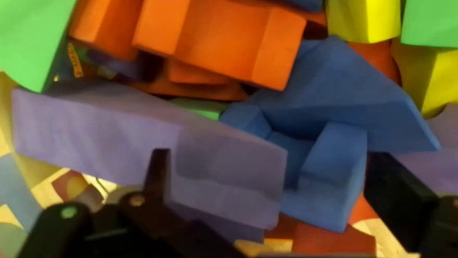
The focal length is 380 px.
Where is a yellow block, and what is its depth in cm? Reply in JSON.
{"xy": [363, 2], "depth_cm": 18.6}
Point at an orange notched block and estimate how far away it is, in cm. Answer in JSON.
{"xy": [221, 33], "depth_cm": 18.0}
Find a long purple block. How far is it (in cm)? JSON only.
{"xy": [102, 132], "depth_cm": 18.0}
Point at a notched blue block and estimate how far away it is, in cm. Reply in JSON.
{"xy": [329, 160], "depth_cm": 17.1}
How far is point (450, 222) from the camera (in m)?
0.105
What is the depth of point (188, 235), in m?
0.092
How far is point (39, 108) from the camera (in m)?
0.186
